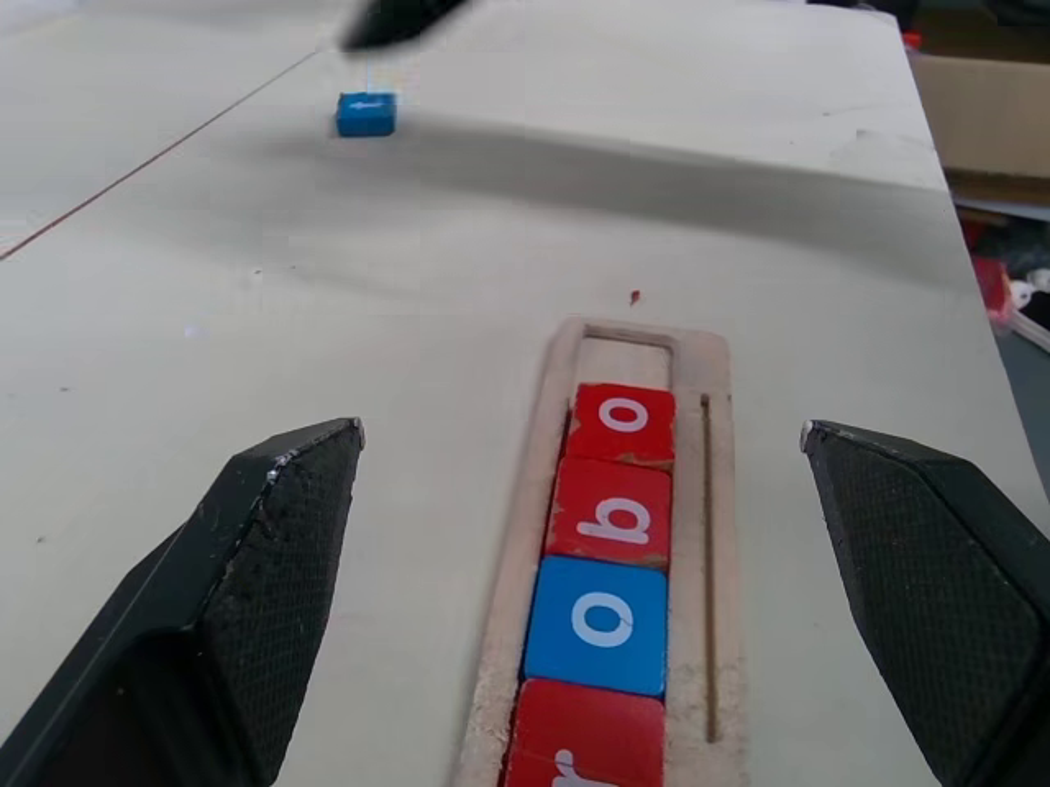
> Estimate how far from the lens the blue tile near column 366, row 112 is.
342 mm.
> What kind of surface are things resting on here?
They are on a whitish tabletop with a few small marks on it.
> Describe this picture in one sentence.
Between two black gripper fingers, a wooden tray holds a row of red and blue letter blocks on a pale table, with another small blue block lying farther away.
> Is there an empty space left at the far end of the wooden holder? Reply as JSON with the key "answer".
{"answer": "yes"}
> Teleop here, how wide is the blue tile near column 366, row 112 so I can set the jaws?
32 mm.
